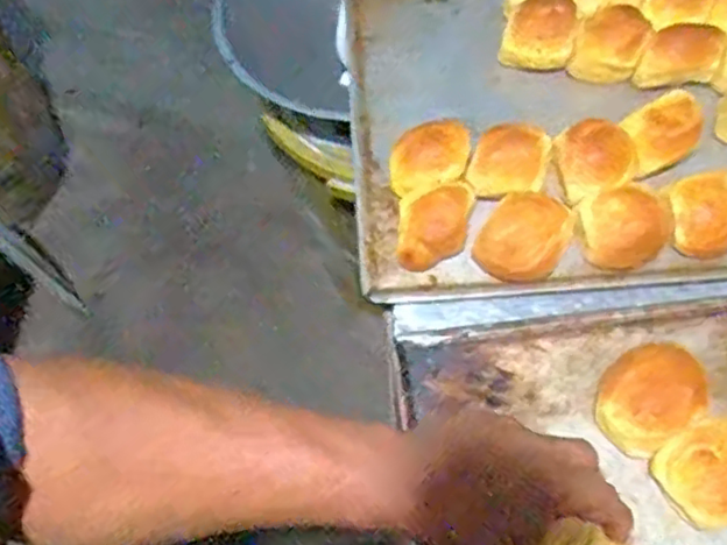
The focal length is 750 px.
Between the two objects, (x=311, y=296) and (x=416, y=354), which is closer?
(x=416, y=354)

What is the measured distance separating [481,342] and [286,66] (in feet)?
2.48

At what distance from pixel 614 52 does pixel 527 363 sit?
10.80 inches

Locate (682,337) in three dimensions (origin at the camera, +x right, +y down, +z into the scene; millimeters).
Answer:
(235, 48, 555)

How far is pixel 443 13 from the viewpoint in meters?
0.70

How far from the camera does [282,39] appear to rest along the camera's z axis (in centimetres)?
117.6

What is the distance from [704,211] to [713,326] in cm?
8.7

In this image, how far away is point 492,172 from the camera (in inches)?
23.21

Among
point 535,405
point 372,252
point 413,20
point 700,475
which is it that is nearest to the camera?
point 700,475

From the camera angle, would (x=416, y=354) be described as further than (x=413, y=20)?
No

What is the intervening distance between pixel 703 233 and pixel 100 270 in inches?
51.55

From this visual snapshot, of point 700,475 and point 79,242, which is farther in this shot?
point 79,242

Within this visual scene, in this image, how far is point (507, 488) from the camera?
1.412 ft

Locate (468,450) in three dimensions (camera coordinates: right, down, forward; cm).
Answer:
(6.0, 10.1, 42.8)

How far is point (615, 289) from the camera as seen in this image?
1.867 feet

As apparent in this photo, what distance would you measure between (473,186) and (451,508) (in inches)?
10.33

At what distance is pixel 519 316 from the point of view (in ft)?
1.85

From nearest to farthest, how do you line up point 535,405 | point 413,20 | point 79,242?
point 535,405 < point 413,20 < point 79,242

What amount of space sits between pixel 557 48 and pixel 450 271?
8.60 inches

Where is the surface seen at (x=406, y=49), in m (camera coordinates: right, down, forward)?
(0.039, -0.204, 0.689)

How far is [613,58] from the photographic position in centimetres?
62.8

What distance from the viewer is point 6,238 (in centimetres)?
128.3

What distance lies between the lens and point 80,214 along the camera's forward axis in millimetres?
1581
